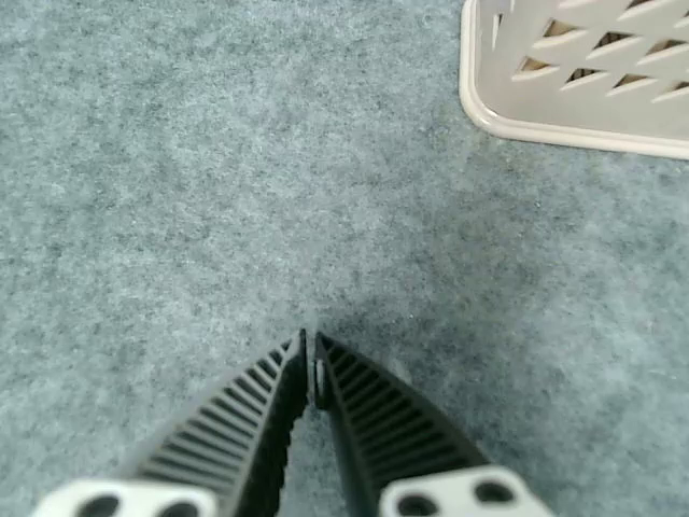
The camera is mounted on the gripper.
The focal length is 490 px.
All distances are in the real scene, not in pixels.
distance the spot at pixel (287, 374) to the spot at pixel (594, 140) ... 14 centimetres
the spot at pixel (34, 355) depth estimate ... 15 centimetres
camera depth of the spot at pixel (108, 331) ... 15 centimetres
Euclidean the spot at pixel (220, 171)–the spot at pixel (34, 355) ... 8 centimetres
